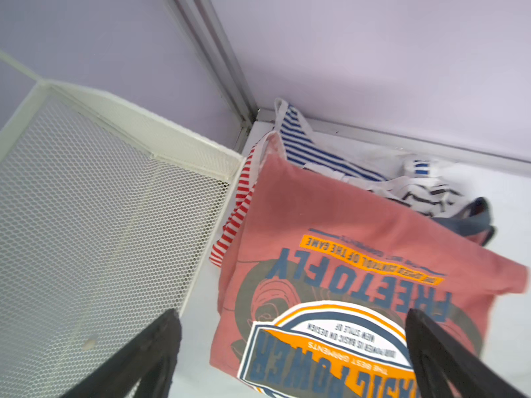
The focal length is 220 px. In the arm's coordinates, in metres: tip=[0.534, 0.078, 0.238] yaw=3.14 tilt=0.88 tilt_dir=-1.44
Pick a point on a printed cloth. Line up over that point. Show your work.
Printed cloth: at (335, 259)
Going straight down, the gripper lands at: (317, 309)
Offset right in the image ~ 0.018 m
Offset up in the image ~ 0.037 m
Image right, in the arm's axes = (cos(yaw), sin(yaw)) = (cos(3.14), sin(3.14)) = (-1.000, 0.002)
Image up, in the arm's axes = (-sin(yaw), cos(yaw)) = (-0.002, -1.000)
Move = offset right * image right + offset up * image up = 0.018 * (-1.000, 0.002) + 0.037 * (-0.002, -1.000) = (-0.018, -0.037) m
Goal = tip + move = (0.534, 0.078) + (-0.018, -0.037) = (0.516, 0.041) m
Length of the move = sqrt((-0.018)**2 + (-0.037)**2) = 0.041 m
Lined up before moving (within 0.02 m)? 0.041 >= 0.02, so no
